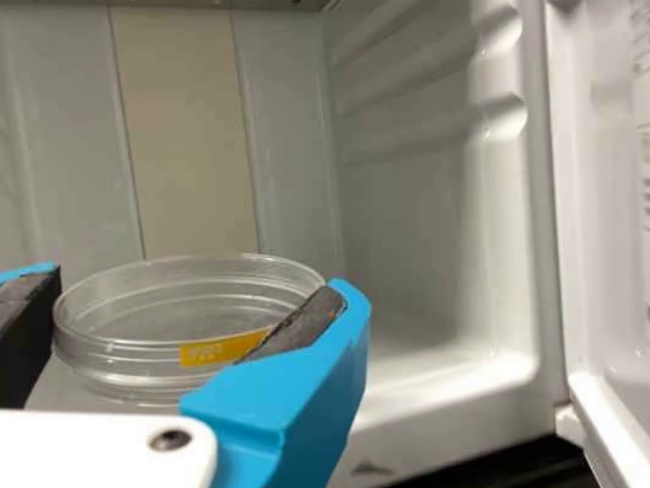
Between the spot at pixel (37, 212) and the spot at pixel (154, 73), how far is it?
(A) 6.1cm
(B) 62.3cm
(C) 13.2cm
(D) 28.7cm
C
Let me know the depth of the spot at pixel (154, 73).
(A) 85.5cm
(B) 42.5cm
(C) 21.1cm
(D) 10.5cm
B
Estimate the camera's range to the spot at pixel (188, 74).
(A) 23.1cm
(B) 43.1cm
B
